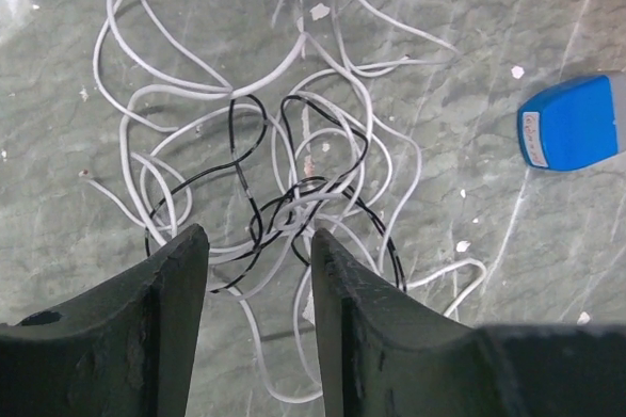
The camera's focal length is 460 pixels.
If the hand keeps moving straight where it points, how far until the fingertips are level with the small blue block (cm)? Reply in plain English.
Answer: Estimated 8.6 cm.
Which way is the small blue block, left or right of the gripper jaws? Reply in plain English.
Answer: I'm going with right.
